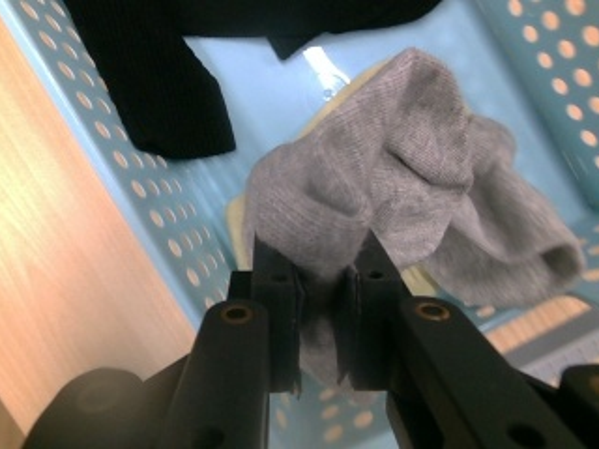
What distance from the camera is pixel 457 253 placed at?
0.191 meters

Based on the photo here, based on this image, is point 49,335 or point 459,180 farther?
point 49,335

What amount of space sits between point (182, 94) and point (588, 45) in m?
0.191

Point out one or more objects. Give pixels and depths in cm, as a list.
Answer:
- grey sock (401, 188): 13.1 cm

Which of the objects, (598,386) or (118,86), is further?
(118,86)

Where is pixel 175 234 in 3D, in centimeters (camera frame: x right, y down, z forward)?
(-5.7, 0.5, 18.1)

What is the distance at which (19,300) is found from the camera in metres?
0.251

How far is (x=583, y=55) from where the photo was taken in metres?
0.188

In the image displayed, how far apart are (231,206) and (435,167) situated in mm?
131

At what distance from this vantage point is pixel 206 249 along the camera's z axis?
208 mm

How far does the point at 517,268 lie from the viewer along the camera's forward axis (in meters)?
0.181

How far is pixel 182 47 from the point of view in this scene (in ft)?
0.721

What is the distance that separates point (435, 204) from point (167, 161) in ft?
0.489

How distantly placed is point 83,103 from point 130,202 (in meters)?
0.049

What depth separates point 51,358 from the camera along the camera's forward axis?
0.837ft

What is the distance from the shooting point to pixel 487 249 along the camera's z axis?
0.175 meters

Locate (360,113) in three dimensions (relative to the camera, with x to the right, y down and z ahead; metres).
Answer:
(0.014, -0.026, 0.098)

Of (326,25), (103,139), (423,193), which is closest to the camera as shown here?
(423,193)
